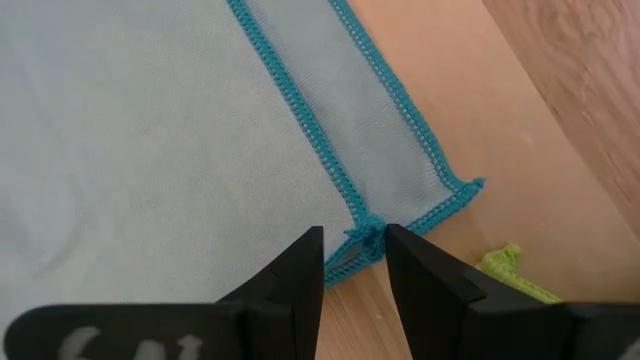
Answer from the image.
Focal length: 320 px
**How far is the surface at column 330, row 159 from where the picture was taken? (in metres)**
about 0.130 m

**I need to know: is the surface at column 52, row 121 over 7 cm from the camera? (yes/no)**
yes

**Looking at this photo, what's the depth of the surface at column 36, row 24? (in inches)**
about 6.0 in

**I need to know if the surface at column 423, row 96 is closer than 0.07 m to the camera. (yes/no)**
no

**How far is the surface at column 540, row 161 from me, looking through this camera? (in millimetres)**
about 120 mm

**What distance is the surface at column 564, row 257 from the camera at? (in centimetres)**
about 11.7 cm

